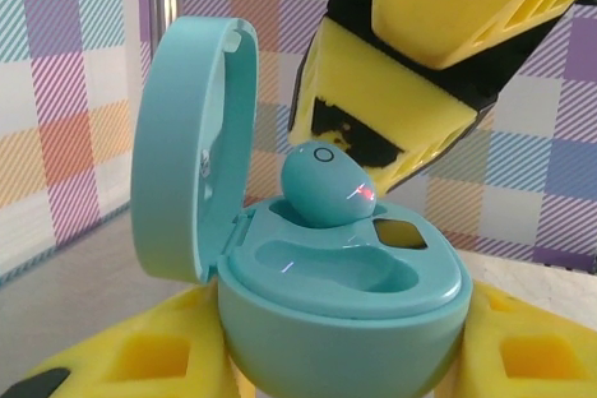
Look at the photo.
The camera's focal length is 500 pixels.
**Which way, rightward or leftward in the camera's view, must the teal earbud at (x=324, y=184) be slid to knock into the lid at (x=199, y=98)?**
Leftward.

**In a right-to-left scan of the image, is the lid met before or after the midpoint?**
After.

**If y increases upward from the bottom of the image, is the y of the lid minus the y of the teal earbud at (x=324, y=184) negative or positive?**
Positive.

